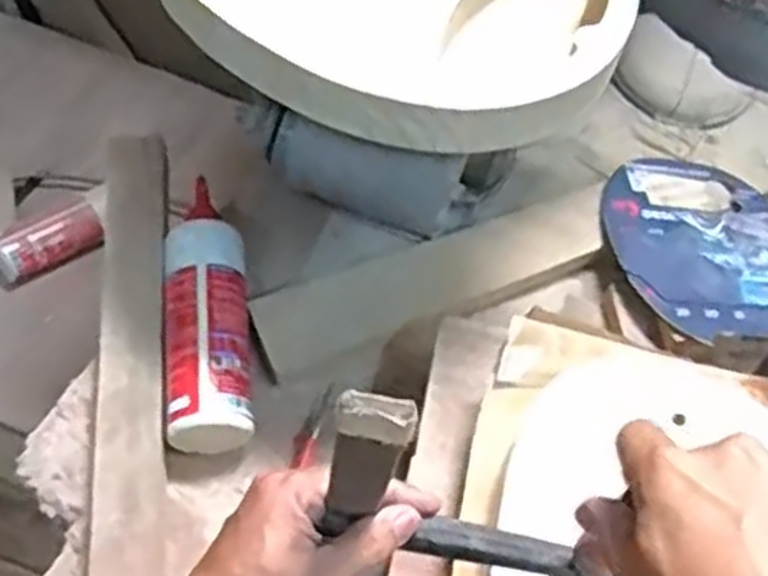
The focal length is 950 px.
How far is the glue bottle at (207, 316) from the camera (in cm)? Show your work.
Opposite edges: (201, 177), (209, 456)
Real size ≈ 22.6 cm
Apparent size = √((209 − 201)² + (456 − 177)²) = 279 px
Depth = focal length × real size / apparent size = 950 × 22.6 / 279 = 77.0 cm
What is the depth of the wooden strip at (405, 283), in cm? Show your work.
Opposite edges: (259, 345), (601, 231)
Real size ≈ 30.8 cm
Apparent size = √((601 − 259)² + (345 − 231)²) = 360 px
Depth = focal length × real size / apparent size = 950 × 30.8 / 360 = 81.3 cm
